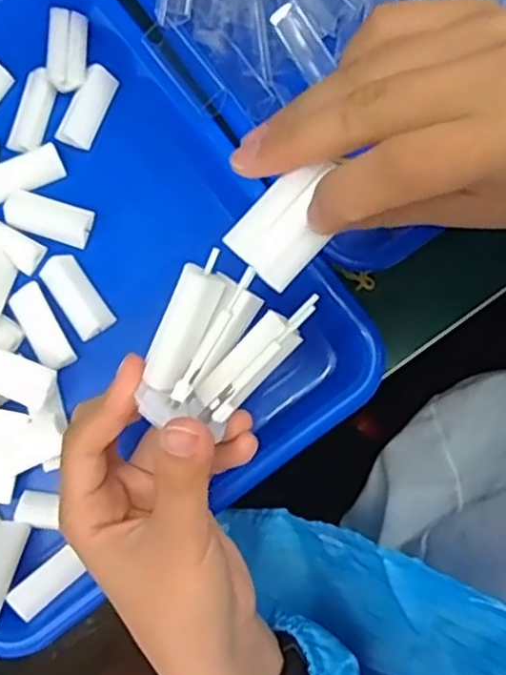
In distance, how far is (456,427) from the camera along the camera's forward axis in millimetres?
422

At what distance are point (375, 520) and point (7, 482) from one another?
21.9cm

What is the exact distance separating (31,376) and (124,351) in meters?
0.054

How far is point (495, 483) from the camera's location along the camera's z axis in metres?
0.381

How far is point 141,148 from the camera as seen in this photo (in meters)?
0.382

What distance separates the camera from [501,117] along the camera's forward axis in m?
0.196

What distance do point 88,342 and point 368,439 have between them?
12.31 inches

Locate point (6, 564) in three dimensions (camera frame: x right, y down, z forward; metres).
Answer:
(-0.120, 0.111, 0.323)

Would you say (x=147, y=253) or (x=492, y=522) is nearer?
(x=492, y=522)

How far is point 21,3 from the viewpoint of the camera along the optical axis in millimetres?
398

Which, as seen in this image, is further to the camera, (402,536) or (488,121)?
(402,536)

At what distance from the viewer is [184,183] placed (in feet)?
1.251

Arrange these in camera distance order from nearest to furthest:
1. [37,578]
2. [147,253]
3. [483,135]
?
[483,135]
[37,578]
[147,253]

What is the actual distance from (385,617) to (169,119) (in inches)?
11.34

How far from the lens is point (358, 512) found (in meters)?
0.444

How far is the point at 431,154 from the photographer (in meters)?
0.193

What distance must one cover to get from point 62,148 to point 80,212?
0.043 m

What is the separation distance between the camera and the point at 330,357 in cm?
36.3

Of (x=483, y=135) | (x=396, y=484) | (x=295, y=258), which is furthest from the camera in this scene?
(x=396, y=484)

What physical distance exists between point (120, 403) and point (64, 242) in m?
0.149

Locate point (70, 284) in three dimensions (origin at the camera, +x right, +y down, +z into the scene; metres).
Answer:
(-0.097, -0.028, 0.354)

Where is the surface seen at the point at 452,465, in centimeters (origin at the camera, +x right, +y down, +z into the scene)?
(11.9, 7.7, 41.2)

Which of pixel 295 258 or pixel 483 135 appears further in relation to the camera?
pixel 295 258
